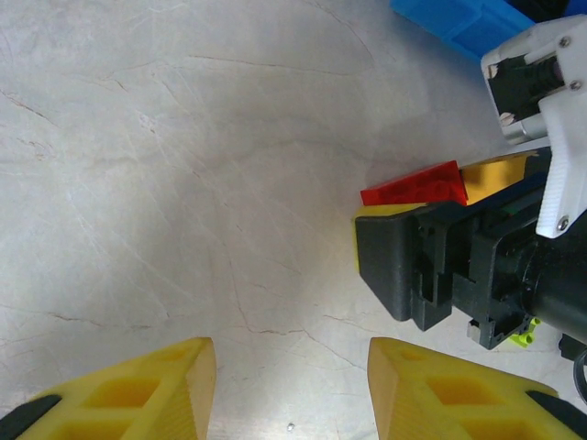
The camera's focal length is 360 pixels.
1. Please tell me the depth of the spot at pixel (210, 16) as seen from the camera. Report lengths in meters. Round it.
About 0.20 m
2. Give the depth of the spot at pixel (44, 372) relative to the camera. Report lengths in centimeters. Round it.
About 18 cm
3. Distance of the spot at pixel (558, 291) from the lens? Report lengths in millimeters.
About 139 mm
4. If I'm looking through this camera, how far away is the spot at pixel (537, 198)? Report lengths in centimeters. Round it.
About 15 cm
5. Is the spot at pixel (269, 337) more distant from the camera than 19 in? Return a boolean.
False
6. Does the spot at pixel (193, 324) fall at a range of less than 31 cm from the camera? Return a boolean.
True
